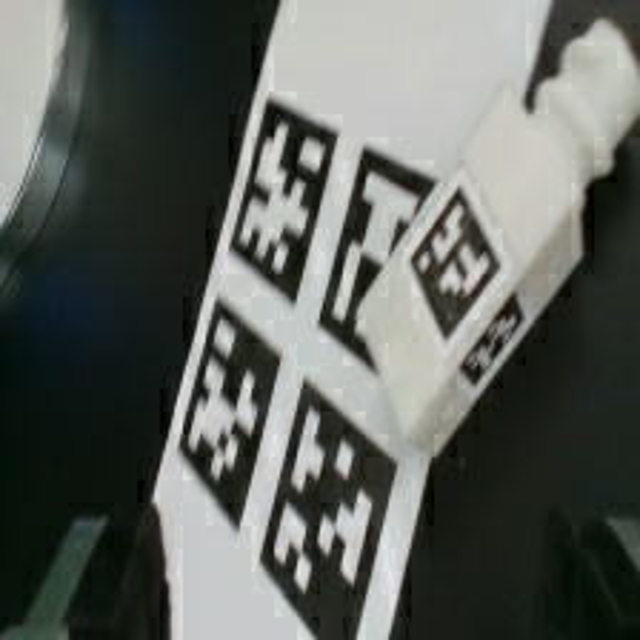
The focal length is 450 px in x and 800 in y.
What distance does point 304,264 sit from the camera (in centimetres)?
20.3

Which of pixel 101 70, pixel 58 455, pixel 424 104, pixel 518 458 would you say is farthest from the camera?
pixel 101 70

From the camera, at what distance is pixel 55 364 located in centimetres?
30.6

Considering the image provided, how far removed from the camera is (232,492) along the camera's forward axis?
20.7 cm

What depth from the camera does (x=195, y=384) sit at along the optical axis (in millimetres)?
230

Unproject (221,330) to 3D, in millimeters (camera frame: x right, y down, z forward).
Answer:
(-52, 4, 226)

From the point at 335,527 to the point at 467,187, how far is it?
0.291 feet

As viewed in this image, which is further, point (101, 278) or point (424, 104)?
point (101, 278)

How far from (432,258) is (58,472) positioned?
257 mm

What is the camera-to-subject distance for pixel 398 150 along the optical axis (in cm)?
18.6

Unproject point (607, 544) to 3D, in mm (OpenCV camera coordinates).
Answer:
(45, 21, 72)

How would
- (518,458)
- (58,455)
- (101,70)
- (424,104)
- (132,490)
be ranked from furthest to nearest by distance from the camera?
(101,70)
(58,455)
(132,490)
(424,104)
(518,458)

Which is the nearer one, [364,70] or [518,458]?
[518,458]

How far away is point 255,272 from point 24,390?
0.215m

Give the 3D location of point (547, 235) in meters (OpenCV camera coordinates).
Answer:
(0.061, -0.012, 0.123)

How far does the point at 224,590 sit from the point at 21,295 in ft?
0.822

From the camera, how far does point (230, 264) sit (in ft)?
0.751

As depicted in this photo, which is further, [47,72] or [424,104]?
[47,72]

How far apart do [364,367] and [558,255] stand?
0.243 ft

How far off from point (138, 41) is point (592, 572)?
0.317 metres

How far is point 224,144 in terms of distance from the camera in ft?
0.802

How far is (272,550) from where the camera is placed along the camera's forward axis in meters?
0.191

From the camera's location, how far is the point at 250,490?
0.663 ft
